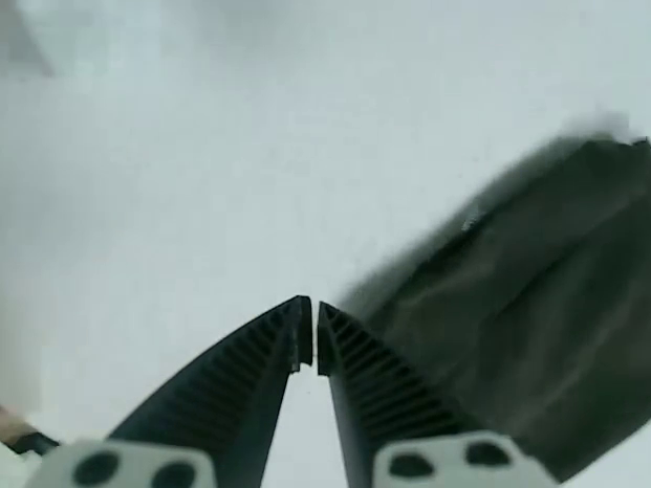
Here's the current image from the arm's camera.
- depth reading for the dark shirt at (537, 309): 9.0 inches.
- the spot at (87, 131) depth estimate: 7.7 inches.
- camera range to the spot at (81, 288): 8.4 inches.
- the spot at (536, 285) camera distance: 9.0 inches.
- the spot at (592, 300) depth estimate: 9.0 inches.
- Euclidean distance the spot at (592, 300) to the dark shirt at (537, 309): 1.1 inches.
